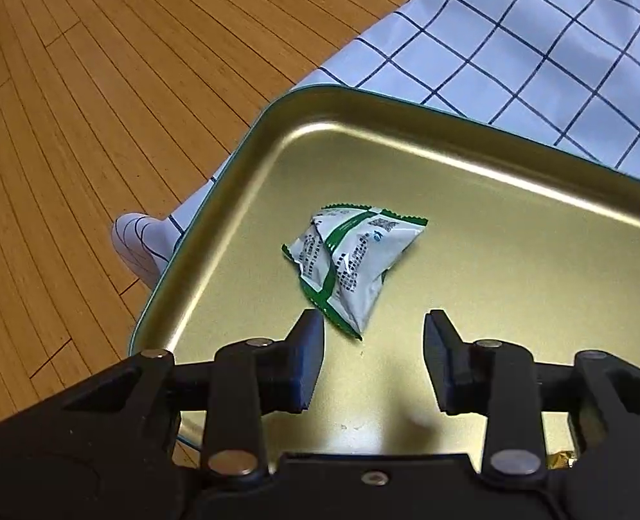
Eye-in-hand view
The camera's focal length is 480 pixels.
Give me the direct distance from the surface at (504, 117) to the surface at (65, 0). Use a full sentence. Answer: As the crow flies, the surface at (504, 117) to the surface at (65, 0) is 1.058 metres.
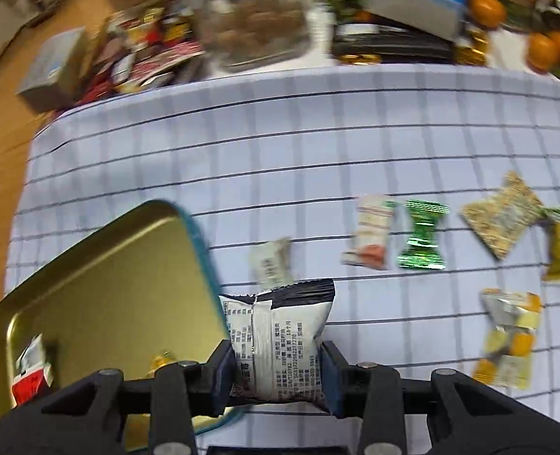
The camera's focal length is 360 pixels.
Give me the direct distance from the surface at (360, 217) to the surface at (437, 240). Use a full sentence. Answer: As the crow flies, the surface at (360, 217) to the surface at (437, 240) is 0.067 metres.
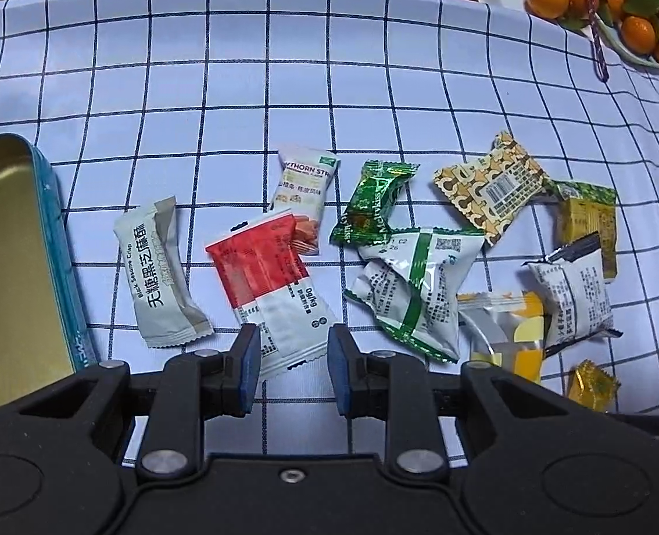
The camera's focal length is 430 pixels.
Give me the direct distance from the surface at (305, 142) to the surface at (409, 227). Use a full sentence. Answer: As the crow flies, the surface at (305, 142) to the surface at (409, 227) is 0.084 metres.
